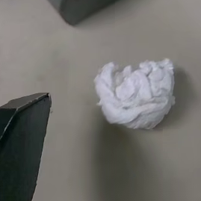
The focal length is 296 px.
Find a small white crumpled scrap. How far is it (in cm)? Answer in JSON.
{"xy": [136, 93], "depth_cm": 12.1}
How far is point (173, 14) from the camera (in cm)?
16.3
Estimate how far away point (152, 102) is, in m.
0.12
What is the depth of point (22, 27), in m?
0.16
